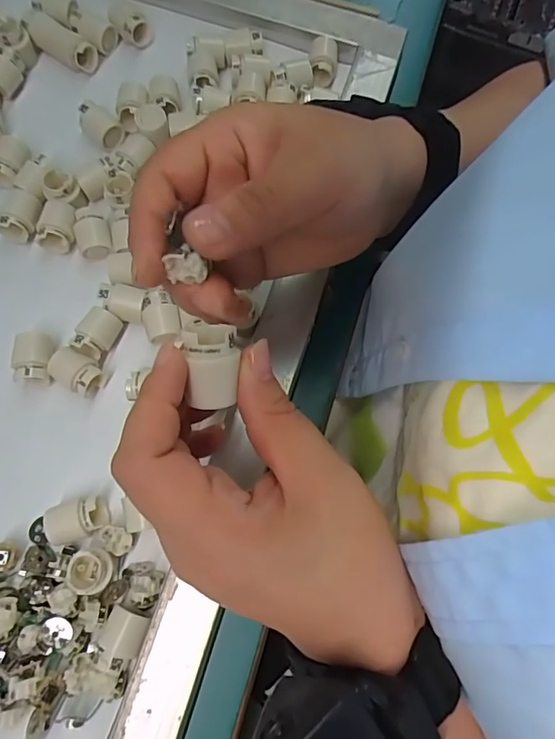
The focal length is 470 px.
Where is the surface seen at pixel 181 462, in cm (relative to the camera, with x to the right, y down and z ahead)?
(-2.8, 2.7, 13.9)

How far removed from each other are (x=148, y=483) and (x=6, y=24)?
35.0 centimetres

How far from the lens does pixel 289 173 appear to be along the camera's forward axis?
0.16m

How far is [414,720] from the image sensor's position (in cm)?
14.4

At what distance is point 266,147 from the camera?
17.5 centimetres

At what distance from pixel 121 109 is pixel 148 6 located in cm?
10.8

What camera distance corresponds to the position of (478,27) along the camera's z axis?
0.73m

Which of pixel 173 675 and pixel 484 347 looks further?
pixel 173 675

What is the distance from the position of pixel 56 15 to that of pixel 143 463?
35.5 centimetres

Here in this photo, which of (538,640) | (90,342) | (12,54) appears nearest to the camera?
(538,640)

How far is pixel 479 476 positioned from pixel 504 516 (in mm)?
14

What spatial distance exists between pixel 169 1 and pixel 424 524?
38.8 cm

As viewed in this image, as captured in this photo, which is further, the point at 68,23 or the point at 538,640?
the point at 68,23

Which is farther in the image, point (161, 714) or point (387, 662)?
point (161, 714)

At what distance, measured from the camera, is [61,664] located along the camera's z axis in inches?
8.79

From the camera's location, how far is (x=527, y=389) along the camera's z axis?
147mm

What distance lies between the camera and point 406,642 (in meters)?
0.16

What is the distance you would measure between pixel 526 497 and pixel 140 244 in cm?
14.1

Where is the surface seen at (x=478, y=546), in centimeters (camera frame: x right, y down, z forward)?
(5.8, 5.1, 13.6)

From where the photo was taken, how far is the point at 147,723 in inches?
8.42

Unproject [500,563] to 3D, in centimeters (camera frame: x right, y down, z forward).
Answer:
(6.2, 5.4, 13.1)

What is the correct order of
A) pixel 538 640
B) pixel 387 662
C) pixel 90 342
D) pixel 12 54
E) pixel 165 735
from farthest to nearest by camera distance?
pixel 12 54, pixel 90 342, pixel 165 735, pixel 387 662, pixel 538 640

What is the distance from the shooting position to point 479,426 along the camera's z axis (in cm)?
15.4
